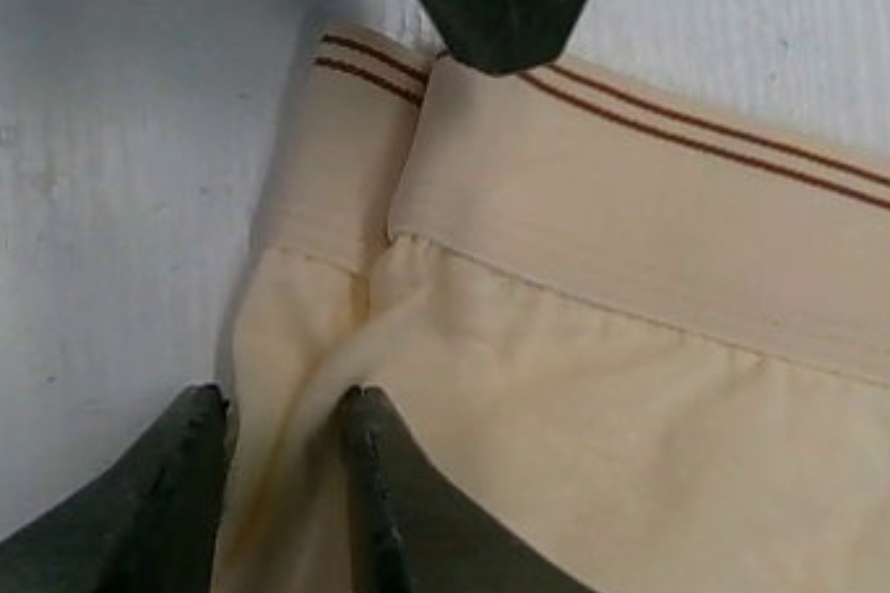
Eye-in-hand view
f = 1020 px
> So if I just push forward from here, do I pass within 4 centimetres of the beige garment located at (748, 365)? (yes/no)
No.
